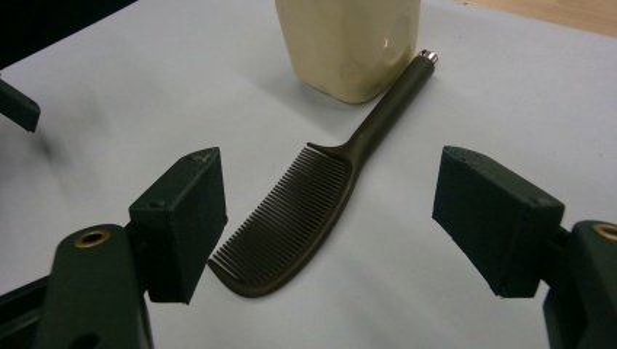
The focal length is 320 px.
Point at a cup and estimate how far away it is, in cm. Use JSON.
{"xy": [349, 44], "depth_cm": 19.9}
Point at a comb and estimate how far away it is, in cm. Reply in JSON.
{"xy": [306, 211], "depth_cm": 19.7}
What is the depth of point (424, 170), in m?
0.203
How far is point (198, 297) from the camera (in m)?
0.180
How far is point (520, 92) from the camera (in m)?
0.228
